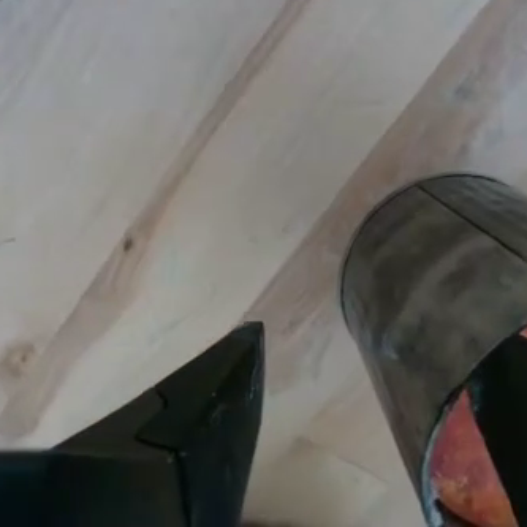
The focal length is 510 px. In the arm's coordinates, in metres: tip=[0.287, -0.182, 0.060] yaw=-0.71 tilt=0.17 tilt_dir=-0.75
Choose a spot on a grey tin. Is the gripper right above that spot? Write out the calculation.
Grey tin: pixel (466, 258)
Going straight down, the gripper lands at: (310, 239)
Offset right in the image ~ 0.027 m
Offset up in the image ~ 0.014 m (measured in the arm's xy plane; from this camera angle, the point appears below the landing spot)
Image right, in the arm's axes = (cos(yaw), sin(yaw)) = (cos(-0.71), sin(-0.71)) = (0.758, -0.652)
Image up, in the arm's axes = (-sin(yaw), cos(yaw)) = (0.652, 0.758)
Move = offset right * image right + offset up * image up = 0.027 * (0.758, -0.652) + 0.014 * (0.652, 0.758) = (0.030, -0.007) m
New position = tip + move = (0.287, -0.182) + (0.030, -0.007) = (0.317, -0.189) m
Distance to move = sqrt(0.030**2 + (-0.007)**2) = 0.031 m
Lined up (within 0.02 m)? 0.031 >= 0.02, so no
